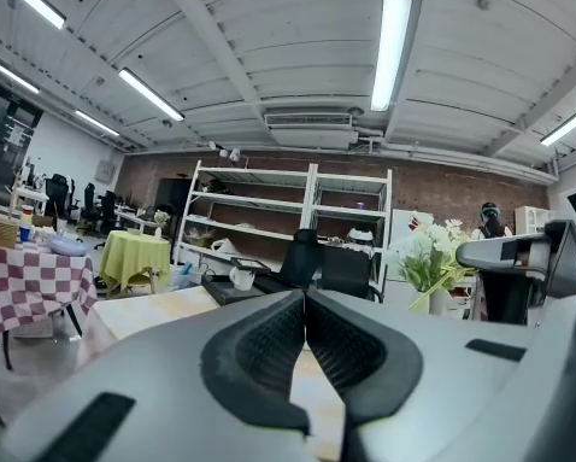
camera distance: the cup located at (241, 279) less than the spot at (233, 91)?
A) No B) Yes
B
